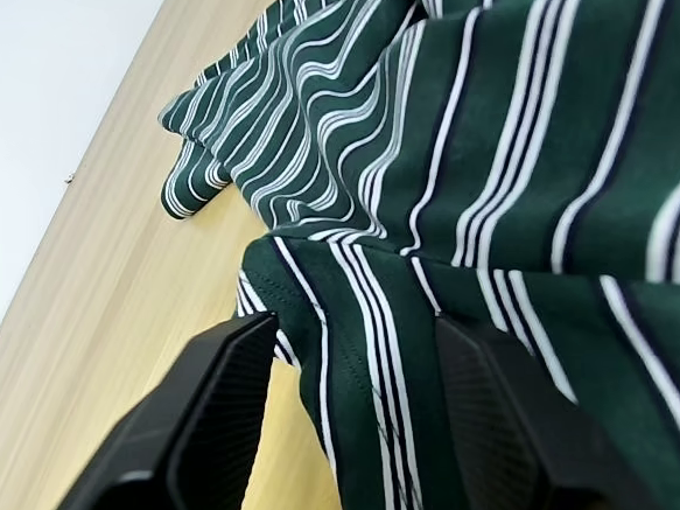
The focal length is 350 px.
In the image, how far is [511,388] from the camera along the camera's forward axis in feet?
0.193

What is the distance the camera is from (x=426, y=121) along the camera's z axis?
11.1 centimetres

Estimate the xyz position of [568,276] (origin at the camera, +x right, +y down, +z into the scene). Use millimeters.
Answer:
(50, 5, 77)

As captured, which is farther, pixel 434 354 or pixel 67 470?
pixel 67 470

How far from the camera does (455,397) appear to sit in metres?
0.078

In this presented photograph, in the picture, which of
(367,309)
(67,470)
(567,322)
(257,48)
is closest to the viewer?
(567,322)

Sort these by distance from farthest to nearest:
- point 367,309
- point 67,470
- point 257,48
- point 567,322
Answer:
point 257,48 → point 67,470 → point 367,309 → point 567,322

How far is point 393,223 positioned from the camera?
11.1 centimetres

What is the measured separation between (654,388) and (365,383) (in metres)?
0.063

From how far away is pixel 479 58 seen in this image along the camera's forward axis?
0.338 ft

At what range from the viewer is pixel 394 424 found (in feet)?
0.300

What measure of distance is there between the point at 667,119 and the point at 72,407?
32.7 centimetres

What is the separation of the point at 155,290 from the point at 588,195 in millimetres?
237

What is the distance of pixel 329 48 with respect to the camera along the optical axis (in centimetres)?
17.6

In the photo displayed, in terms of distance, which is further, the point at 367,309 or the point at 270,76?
the point at 270,76

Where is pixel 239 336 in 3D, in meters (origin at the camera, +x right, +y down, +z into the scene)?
(-0.022, 0.018, 0.076)

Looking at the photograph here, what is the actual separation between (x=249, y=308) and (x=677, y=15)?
0.139 meters

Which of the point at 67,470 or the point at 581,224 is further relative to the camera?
the point at 67,470

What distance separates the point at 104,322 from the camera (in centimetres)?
26.3

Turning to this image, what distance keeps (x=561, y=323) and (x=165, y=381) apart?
0.079 m

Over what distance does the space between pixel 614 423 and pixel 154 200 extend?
0.324 metres

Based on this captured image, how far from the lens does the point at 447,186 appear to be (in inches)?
4.15

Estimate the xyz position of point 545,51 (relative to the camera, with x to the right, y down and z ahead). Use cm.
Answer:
(5.1, -5.1, 9.3)
